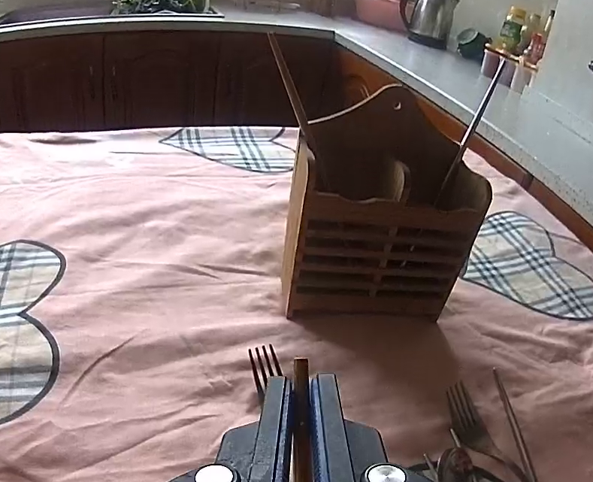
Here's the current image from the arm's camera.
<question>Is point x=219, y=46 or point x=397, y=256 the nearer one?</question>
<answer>point x=397, y=256</answer>
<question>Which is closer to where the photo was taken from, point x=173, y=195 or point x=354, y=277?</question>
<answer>point x=354, y=277</answer>
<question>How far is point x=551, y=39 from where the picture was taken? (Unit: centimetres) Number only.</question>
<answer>95.5</answer>
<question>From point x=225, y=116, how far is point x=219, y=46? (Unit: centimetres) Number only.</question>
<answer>23.7</answer>
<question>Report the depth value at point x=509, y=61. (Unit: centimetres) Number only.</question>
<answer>115.2</answer>
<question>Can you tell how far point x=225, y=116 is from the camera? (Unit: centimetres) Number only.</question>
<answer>146.5</answer>
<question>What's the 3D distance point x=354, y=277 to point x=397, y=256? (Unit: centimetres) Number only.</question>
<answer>3.9</answer>
